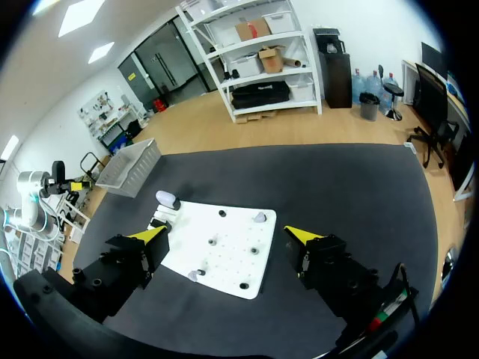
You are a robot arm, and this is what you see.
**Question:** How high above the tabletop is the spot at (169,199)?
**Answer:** Its height is 52 millimeters.

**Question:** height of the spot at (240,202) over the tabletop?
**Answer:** It's 0 millimeters up.

